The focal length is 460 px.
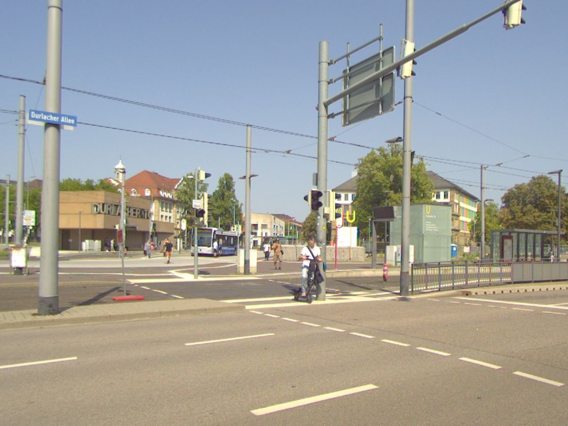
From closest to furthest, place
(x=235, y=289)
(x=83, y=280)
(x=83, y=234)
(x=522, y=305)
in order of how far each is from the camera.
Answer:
(x=522, y=305) → (x=235, y=289) → (x=83, y=280) → (x=83, y=234)

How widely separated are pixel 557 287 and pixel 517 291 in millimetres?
3234

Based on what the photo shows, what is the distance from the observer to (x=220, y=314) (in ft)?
30.4

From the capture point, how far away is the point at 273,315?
29.2ft

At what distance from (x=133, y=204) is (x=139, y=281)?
53.4 m

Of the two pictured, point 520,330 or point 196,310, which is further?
point 196,310

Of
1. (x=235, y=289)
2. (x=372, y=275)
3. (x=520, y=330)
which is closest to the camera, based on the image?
(x=520, y=330)

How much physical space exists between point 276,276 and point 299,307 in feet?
34.7

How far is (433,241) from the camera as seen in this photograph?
31.9m

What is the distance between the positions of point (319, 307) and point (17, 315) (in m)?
5.97

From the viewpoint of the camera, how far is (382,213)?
27287mm

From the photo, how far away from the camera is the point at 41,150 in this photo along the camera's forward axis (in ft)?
30.1

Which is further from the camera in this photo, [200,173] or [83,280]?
[200,173]

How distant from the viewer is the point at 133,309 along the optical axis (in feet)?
30.3

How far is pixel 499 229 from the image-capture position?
35813 mm

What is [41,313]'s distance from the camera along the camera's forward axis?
8544 millimetres

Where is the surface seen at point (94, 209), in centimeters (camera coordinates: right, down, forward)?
(-2438, -46, 5951)

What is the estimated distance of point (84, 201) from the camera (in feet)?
196

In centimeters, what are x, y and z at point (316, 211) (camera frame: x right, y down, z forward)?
(90, -2, 1294)

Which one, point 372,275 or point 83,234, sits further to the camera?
point 83,234

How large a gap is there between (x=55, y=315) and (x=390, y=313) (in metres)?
6.52

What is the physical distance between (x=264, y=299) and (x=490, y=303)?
5.73 metres

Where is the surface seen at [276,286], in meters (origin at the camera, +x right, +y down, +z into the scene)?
(-0.26, 2.51, 16.23)
